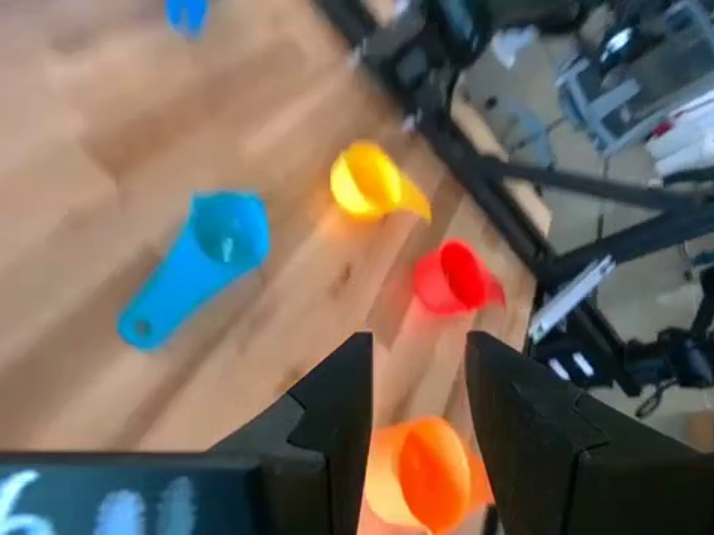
The distance from the camera to the teal-blue cup near (192, 268) is 13.4 in.
Point (406, 500) and the teal-blue cup near (192, 268) are 9.4 in apart.
The estimated distance from point (164, 372) to point (436, 446) is 8.7 in.
